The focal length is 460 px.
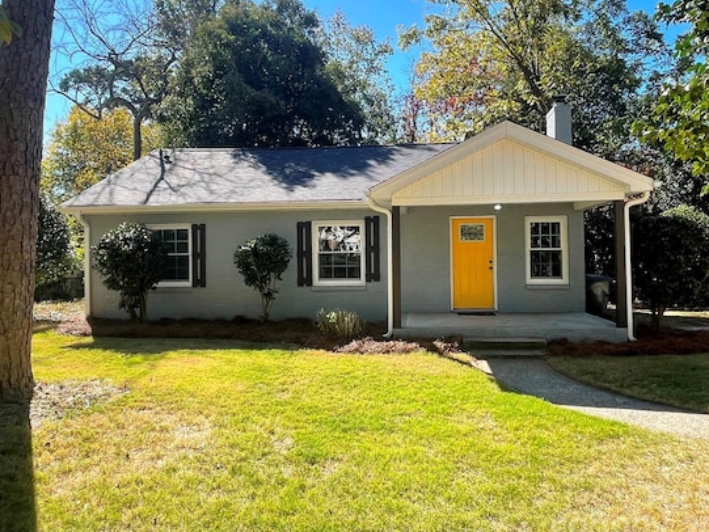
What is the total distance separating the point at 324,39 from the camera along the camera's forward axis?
76.9 feet

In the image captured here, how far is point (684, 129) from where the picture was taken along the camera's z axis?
249 cm

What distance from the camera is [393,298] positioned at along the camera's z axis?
8.06m

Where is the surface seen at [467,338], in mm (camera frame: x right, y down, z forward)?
(1895, 1213, 7690)

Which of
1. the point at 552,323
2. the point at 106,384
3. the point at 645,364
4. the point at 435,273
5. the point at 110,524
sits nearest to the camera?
the point at 110,524

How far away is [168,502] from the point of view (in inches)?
118

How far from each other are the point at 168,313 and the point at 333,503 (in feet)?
27.4

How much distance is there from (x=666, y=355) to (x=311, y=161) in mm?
8814

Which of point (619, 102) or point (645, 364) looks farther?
point (619, 102)

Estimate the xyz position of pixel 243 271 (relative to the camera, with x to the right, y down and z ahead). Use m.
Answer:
(-2.27, 0.11, 9.38)

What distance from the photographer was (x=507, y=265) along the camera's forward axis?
32.0ft

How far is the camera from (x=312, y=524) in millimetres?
2753

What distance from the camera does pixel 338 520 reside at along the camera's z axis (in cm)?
279

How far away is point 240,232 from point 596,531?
8.64 m

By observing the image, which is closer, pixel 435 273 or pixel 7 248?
pixel 7 248

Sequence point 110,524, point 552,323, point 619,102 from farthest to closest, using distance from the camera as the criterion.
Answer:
1. point 619,102
2. point 552,323
3. point 110,524

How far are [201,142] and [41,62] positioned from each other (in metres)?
14.0

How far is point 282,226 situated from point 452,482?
24.7ft

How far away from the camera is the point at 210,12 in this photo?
74.1ft

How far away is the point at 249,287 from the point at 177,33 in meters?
18.0

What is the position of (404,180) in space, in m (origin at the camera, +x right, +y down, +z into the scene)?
(0.86, -1.48, 7.76)

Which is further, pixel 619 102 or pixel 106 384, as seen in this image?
pixel 619 102

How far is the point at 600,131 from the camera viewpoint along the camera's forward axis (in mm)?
16087
